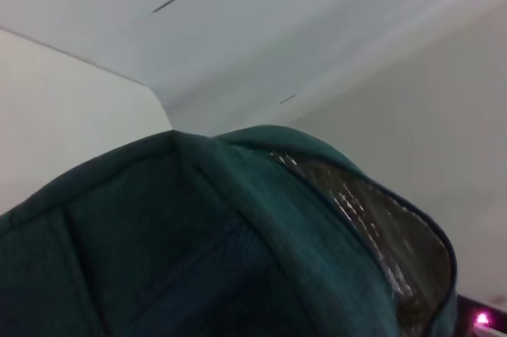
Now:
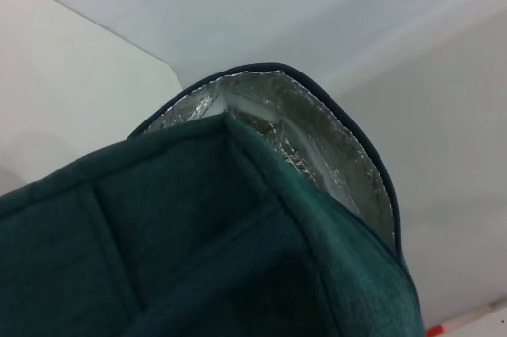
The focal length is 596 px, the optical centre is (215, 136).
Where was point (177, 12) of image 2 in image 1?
[154, 40]
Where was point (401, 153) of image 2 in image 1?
[389, 158]
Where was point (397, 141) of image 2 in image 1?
[385, 147]
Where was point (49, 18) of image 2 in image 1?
[24, 57]
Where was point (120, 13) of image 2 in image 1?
[97, 45]
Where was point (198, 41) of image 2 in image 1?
[178, 64]
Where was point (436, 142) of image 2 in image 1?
[423, 147]
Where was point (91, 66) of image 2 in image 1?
[69, 101]
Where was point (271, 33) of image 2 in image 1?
[251, 52]
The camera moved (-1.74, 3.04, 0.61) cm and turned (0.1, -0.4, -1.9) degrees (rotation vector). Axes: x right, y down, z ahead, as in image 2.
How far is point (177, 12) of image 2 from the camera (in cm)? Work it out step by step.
In image 1: (154, 40)
Lens distortion: small
With the camera's turn undone = (154, 40) rotated by (-0.1, 0.4, 1.9) degrees = (161, 39)
Parallax in y = 39 - 12 = 27 px
Pixels from centre = 39 - 136 = -97 px
Depth = (focal length × move down - pixels from centre × move ahead) / parallax = (596 × 3.04 - (-97) × 0.61) / 27 = (1811.84 - (-59.17)) / 27 = 1871.01 / 27 = 69.3 cm
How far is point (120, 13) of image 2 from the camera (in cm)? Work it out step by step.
In image 1: (97, 45)
Lens distortion: small
With the camera's turn undone = (97, 45) rotated by (-0.1, 0.4, 1.9) degrees = (104, 42)
Parallax in y = 42 - 13 = 29 px
Pixels from centre = 42 - 136 = -94 px
Depth = (focal length × move down - pixels from centre × move ahead) / parallax = (596 × 3.04 - (-94) × 0.61) / 29 = (1811.84 - (-57.34)) / 29 = 1869.18 / 29 = 64.5 cm
